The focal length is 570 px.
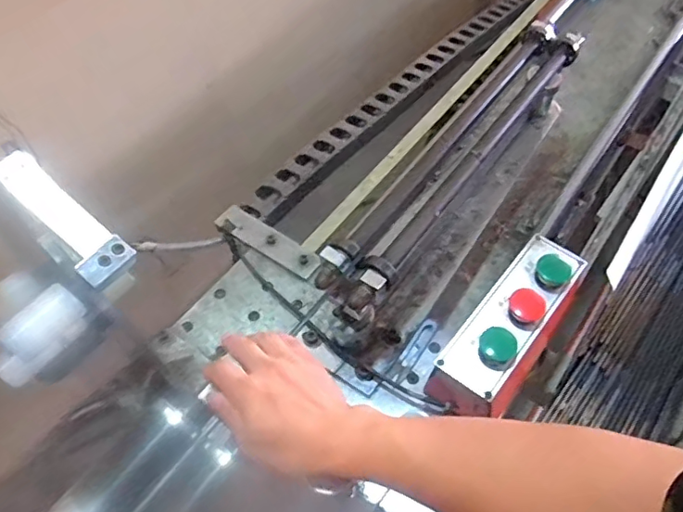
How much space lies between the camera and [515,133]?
87.6cm

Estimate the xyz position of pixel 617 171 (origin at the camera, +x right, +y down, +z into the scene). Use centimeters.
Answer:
(54.1, -16.6, 108.7)

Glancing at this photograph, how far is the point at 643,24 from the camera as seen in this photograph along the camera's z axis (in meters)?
1.237

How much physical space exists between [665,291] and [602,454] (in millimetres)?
498

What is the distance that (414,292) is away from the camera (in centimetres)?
75.7

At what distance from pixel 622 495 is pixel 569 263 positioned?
36.2 centimetres

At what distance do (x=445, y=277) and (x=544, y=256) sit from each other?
149 millimetres

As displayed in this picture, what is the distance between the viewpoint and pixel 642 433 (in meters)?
0.656

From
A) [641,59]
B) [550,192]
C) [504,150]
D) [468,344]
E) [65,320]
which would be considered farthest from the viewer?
[641,59]

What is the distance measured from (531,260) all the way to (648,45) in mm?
862

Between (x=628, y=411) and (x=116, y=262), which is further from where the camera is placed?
(x=628, y=411)

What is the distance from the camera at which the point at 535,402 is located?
0.850 metres

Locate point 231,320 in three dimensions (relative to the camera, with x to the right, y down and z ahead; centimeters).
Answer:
(-14.7, 8.7, 77.5)

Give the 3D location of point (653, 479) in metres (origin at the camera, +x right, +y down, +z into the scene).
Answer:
(0.188, 0.134, 0.328)

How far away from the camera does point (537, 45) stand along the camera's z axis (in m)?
0.820

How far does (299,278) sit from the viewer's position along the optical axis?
2.583ft

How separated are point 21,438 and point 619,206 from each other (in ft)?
4.467

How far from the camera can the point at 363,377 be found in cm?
68.0

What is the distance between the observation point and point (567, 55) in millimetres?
807

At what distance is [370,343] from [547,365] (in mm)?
313

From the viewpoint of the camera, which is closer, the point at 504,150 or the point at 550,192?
the point at 504,150

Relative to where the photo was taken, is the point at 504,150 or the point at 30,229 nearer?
the point at 30,229

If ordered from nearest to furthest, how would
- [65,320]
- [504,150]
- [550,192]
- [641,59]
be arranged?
[65,320] → [504,150] → [550,192] → [641,59]
